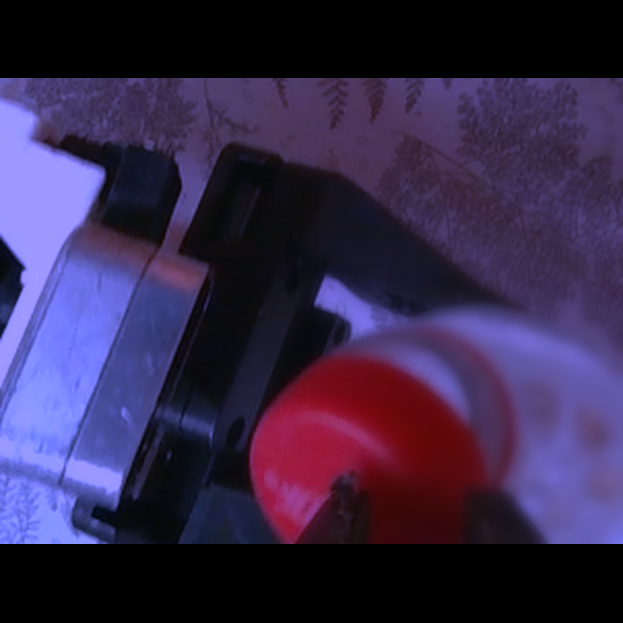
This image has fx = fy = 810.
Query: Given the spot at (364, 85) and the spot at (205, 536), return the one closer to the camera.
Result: The closer one is the spot at (205, 536).
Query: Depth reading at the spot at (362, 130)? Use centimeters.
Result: Estimated at 37.8 cm.
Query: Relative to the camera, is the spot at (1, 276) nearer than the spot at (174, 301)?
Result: no
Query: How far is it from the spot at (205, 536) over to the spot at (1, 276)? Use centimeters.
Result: Straight line: 8.8 cm.
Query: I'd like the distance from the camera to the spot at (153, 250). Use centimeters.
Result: The camera is 13.4 cm from the spot at (153, 250).
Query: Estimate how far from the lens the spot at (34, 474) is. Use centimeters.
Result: 13.6 cm or so.
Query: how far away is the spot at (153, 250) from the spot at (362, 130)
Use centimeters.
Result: About 26.0 cm, straight-line.
